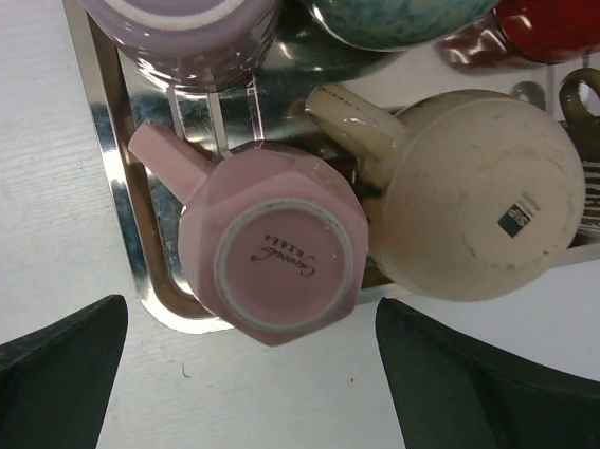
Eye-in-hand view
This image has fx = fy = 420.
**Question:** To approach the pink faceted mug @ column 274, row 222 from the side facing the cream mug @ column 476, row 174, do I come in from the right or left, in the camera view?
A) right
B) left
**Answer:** A) right

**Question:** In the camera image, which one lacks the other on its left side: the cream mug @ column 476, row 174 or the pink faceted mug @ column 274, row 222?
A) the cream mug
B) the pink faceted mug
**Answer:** B) the pink faceted mug

